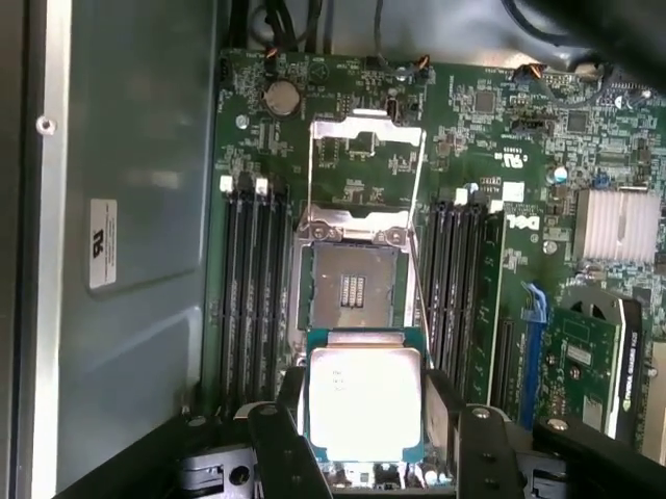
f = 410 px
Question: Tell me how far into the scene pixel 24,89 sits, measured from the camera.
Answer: About 10.1 cm.

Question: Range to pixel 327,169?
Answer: About 25.1 cm.

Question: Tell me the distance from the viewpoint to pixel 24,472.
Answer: About 10.7 cm.

